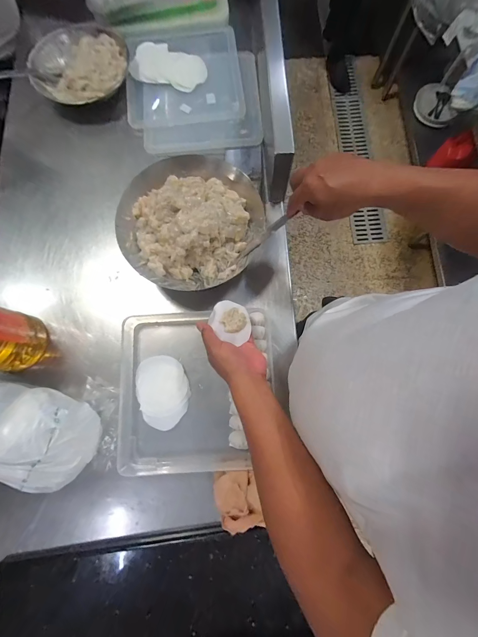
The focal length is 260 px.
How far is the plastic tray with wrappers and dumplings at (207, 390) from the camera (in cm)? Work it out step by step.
Opposite edges: (183, 312), (183, 473)
Actual size ≈ 32.2 cm
Size in the image = 473 - 312 = 161 px
Distance from the camera = focal length * actual size / size in the image = 260 * 32.2 / 161 = 52.0 cm
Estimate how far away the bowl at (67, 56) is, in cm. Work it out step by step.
Opposite edges: (26, 64), (128, 64)
Actual size ≈ 26.6 cm
Size in the image = 128 - 26 = 102 px
Distance from the camera = focal length * actual size / size in the image = 260 * 26.6 / 102 = 67.8 cm
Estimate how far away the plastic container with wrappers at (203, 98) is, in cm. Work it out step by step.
Opposite edges: (126, 80), (242, 80)
Actual size ≈ 30.4 cm
Size in the image = 242 - 126 = 116 px
Distance from the camera = focal length * actual size / size in the image = 260 * 30.4 / 116 = 68.1 cm
